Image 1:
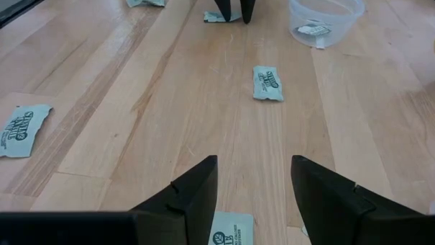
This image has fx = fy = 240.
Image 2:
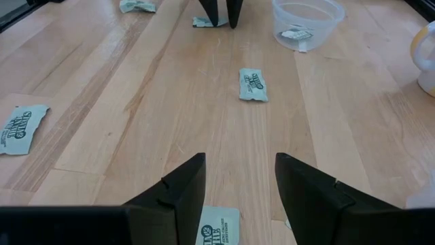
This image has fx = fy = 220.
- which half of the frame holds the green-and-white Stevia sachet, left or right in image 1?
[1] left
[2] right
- 1
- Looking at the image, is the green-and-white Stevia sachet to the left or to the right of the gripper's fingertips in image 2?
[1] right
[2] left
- 2
